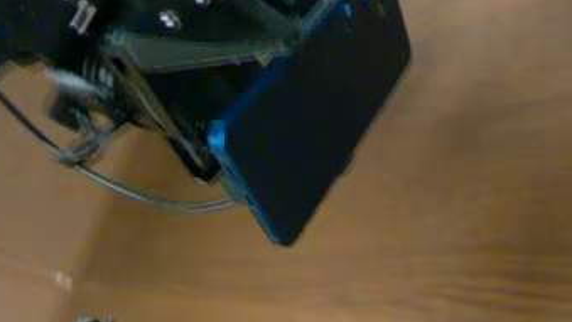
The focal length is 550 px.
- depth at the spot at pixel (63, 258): 0.979 metres
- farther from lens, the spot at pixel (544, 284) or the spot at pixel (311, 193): the spot at pixel (544, 284)
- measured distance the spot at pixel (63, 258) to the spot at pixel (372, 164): 0.660 metres
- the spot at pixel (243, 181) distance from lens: 0.231 metres
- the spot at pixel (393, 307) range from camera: 0.422 metres
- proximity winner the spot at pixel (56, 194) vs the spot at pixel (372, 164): the spot at pixel (372, 164)
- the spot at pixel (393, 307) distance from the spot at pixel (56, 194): 0.733 metres
